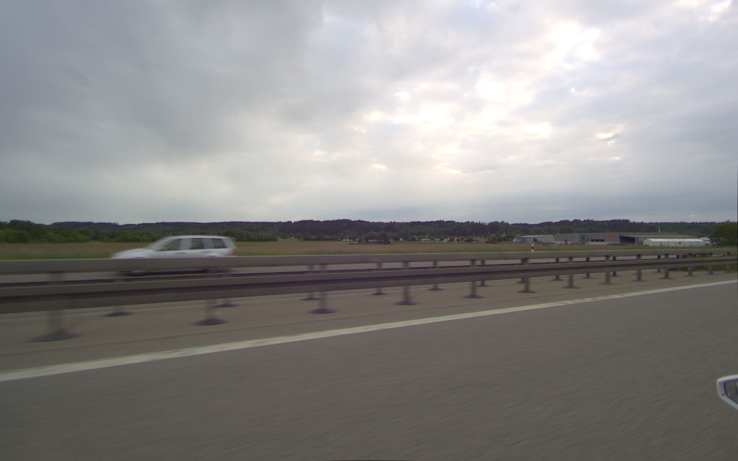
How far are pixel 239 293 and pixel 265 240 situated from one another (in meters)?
10.8

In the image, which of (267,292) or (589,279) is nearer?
(267,292)

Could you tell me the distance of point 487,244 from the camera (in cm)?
3234

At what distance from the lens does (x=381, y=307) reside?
731 cm

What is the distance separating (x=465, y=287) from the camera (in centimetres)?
1122

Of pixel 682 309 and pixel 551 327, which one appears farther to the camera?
pixel 682 309

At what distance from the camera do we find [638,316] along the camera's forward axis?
6904mm

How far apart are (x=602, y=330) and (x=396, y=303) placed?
373 cm

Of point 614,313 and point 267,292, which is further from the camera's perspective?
point 614,313

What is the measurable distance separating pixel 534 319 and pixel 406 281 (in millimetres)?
2489

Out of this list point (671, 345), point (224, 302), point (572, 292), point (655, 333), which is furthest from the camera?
point (572, 292)

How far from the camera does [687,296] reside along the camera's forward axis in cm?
936

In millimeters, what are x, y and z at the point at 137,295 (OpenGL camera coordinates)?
(-3343, -847, -5389)

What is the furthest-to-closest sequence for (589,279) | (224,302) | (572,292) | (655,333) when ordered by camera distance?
(589,279), (572,292), (224,302), (655,333)

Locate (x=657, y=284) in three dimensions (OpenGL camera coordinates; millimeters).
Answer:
(8538, -1480, -11323)

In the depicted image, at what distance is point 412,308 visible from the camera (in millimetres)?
7190

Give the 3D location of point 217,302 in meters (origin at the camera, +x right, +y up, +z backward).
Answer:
(-3.41, -1.48, -8.37)

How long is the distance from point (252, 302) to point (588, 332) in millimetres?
6522

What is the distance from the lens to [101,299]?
520 centimetres

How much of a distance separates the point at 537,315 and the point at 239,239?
1243 centimetres

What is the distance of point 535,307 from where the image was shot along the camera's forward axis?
7.54 m

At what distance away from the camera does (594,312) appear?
23.7 feet

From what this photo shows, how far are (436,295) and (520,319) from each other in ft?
10.2
